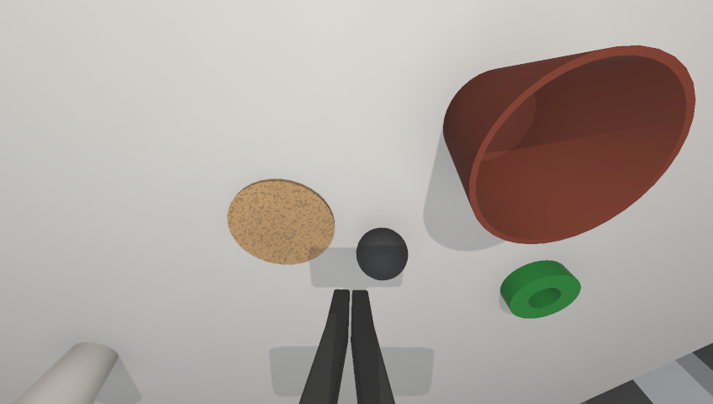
**Question:** Compute the lateral displacement of the ball from the center of the fingertips. Measure in millimeters. Answer in JSON. Count right as positive.
**Answer:** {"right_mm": 21}

**Question:** Should you shift left or right to be lined up with the coaster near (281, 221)? Answer in JSON.
**Answer:** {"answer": "left"}

**Question:** What forward distance along the tool axis separates the fingertips from the cup near (73, 377) in millimeters? Answer in JSON.
**Answer:** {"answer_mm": 50}

